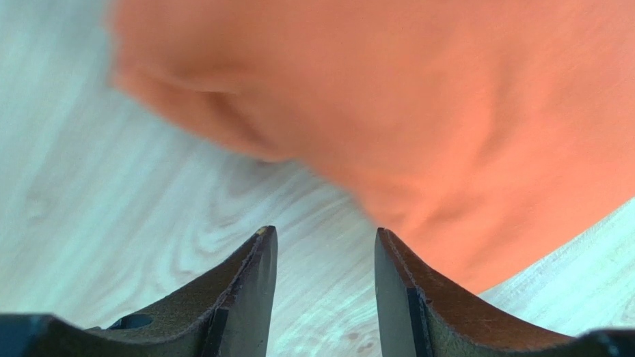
Question: In this picture, how far from the camera is the surface at (x=372, y=256)? (Unit: cm) Tell me briefly.
Answer: Close to 21.4 cm.

Question: What's the depth of the surface at (x=176, y=306) in this frame? (Unit: cm) Answer in a sentence.
Answer: The depth is 8.2 cm.

Question: What's the distance between the surface at (x=176, y=306) and the surface at (x=13, y=89)? (Unit: cm) Tell me briefly.
Answer: Roughly 14.8 cm.

